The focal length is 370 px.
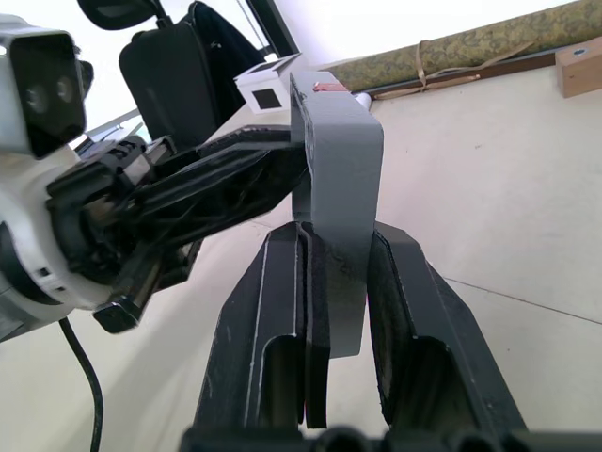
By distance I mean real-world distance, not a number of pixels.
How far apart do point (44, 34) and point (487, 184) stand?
29.9 centimetres

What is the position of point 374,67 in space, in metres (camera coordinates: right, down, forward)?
(0.100, -0.219, 0.514)

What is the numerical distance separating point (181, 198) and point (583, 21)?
17.50 inches

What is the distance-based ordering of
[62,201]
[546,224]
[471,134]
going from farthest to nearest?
[471,134]
[546,224]
[62,201]

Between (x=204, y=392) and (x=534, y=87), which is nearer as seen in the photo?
(x=204, y=392)

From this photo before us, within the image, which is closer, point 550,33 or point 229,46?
point 550,33

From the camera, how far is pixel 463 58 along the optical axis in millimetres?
432

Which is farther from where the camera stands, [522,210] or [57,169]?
[522,210]

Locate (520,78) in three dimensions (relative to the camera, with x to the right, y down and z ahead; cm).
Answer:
(22.5, -15.1, 37.8)

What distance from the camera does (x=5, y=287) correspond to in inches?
5.91

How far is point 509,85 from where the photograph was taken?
1.246 feet

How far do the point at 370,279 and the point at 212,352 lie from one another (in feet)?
0.14

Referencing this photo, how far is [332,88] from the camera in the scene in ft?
0.39

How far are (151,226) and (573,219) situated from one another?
0.852 ft

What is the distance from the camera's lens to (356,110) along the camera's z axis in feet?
0.29

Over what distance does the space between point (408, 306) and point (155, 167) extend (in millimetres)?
130

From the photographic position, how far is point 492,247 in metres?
0.26

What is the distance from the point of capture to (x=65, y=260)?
139 mm

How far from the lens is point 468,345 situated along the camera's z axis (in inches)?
2.40

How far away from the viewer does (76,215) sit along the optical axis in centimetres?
13.4

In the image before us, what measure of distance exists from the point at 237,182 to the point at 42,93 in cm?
7.6

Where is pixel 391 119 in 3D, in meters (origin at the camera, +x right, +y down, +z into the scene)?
(0.108, -0.127, 0.448)

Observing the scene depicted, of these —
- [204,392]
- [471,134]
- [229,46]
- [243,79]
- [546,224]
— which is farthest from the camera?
[229,46]
